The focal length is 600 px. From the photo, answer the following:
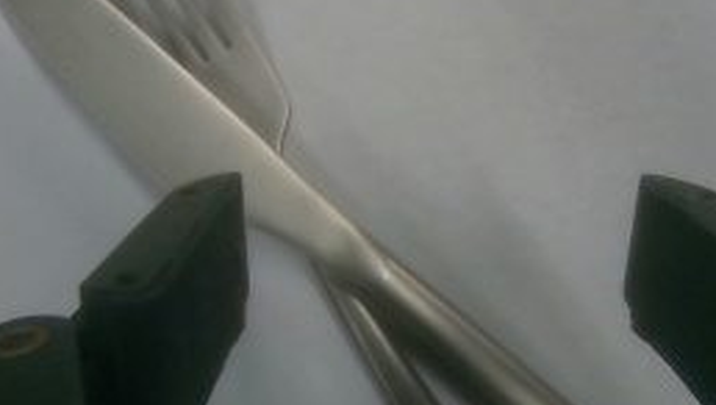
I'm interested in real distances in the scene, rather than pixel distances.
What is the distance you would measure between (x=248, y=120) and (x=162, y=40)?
2.8 cm

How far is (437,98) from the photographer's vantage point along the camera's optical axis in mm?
139

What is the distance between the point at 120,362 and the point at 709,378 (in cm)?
7.5

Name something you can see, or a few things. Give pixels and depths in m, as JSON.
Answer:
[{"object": "silver fork", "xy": [215, 45], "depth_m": 0.139}]

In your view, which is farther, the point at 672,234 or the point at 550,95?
the point at 550,95

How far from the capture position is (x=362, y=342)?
134mm

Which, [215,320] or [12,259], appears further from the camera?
[12,259]

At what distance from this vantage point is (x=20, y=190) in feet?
0.456

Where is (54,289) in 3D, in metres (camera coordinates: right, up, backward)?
(-0.067, -0.019, -0.137)

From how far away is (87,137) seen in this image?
0.139 m

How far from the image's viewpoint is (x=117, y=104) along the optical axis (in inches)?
5.22

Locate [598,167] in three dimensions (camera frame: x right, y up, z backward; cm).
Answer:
(5.6, 0.8, -13.7)

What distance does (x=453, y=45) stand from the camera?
0.140 meters

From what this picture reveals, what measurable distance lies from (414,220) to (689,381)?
0.216 feet

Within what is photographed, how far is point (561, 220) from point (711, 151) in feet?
0.130

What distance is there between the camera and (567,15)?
5.51 inches

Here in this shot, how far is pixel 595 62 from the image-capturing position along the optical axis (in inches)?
5.47
